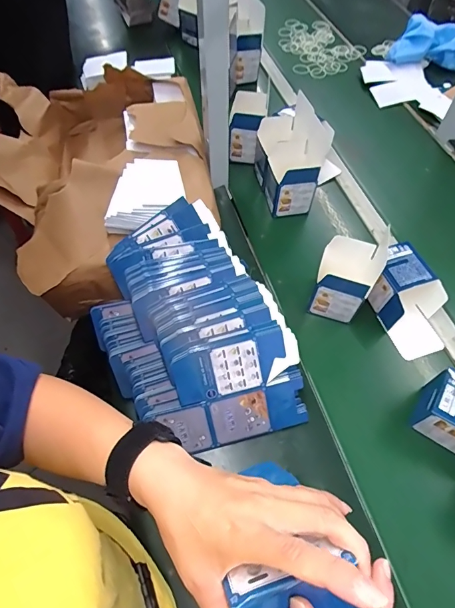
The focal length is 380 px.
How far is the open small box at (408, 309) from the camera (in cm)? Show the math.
Opposite edges: (387, 255), (444, 347)
Physical size ≈ 19.1 cm
Apparent size = √((444 - 387)² + (347 - 255)²) = 108 px
Depth = focal length × physical size / apparent size = 380 × 19.1 / 108 = 67.2 cm
